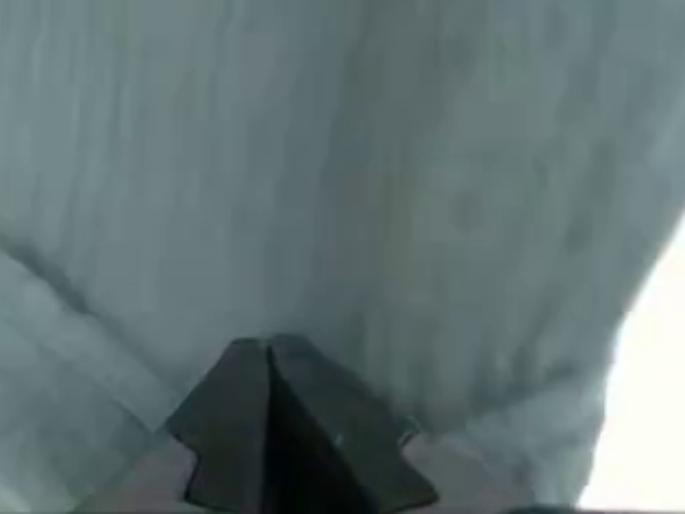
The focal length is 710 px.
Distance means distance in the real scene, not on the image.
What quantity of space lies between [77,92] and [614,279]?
8.8 centimetres

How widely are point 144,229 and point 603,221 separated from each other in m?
0.07

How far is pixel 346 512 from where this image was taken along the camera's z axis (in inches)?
2.66

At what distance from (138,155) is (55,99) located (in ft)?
0.07

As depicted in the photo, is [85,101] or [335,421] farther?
[85,101]

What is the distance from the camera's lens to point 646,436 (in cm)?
10.6

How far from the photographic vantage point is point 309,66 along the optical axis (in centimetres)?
10.2

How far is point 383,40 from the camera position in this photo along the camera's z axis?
98 mm

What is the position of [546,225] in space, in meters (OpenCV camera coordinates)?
(0.026, -0.004, 0.100)

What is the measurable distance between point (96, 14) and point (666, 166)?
86 mm

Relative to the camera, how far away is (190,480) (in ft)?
0.20

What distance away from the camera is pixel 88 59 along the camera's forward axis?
114 millimetres

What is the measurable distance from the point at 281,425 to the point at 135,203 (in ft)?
0.16

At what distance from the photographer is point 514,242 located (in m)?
0.10

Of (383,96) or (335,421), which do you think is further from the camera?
(383,96)

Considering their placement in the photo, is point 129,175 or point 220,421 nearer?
point 220,421

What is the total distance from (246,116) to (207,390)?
0.149ft

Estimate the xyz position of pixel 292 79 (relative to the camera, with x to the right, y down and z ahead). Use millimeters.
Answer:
(-8, -26, 103)

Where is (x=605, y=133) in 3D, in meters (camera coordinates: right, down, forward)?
(0.032, -0.015, 0.095)

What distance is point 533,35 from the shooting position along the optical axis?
0.304ft

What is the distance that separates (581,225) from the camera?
0.326 feet
